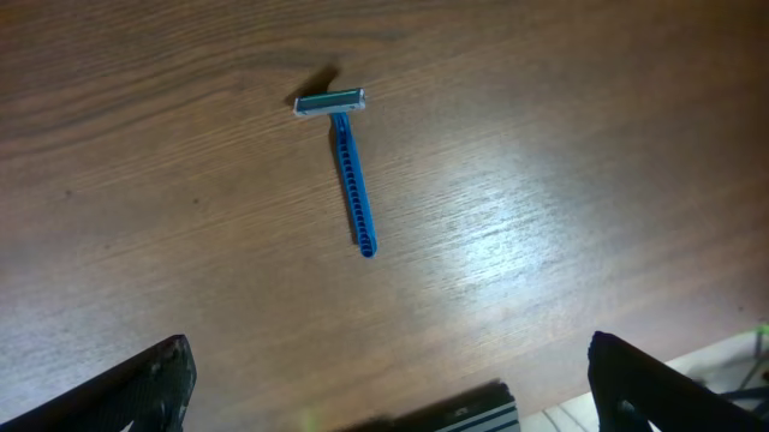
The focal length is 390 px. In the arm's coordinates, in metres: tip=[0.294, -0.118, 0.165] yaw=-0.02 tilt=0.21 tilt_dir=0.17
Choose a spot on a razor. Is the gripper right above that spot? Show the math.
Razor: at (349, 168)
Where the gripper would land: (327, 167)
Offset right in the image ≈ 0.013 m
Offset up in the image ≈ 0.000 m
Image right, in the arm's axes = (cos(yaw), sin(yaw)) = (cos(-0.02), sin(-0.02)) = (1.000, -0.020)
Image up, in the arm's axes = (-sin(yaw), cos(yaw)) = (0.020, 1.000)
Move = offset right · image right + offset up · image up = 0.013 · (1.000, -0.020) + 0.000 · (0.020, 1.000) = (0.013, 0.000) m
Target = tip + move = (0.294, -0.118) + (0.013, 0.000) = (0.307, -0.118) m
Distance to move = √(0.013² + 0.000²) = 0.013 m
Lined up (within 0.02 m)? 0.013 < 0.02, so yes
